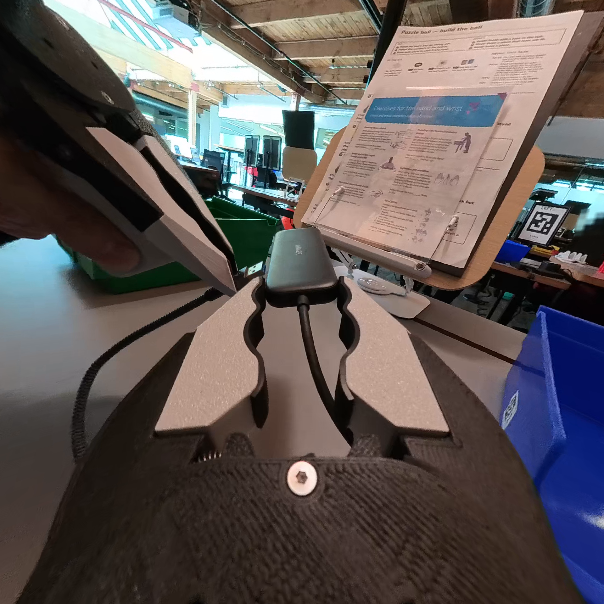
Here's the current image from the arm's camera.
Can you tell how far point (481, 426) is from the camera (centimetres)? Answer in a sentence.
Along the camera's viewing axis, point (481, 426) is 6.3 cm out.
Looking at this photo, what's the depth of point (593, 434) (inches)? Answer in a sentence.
From the lens, point (593, 434) is about 10.7 in away.
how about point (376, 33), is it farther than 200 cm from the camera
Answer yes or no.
Yes
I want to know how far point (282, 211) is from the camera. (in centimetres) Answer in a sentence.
The range from the camera to point (282, 211) is 216.7 cm.
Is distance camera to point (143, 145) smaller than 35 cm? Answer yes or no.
Yes
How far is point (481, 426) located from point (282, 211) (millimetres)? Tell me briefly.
Straight-line distance, point (481, 426) to point (282, 211): 2262 mm.
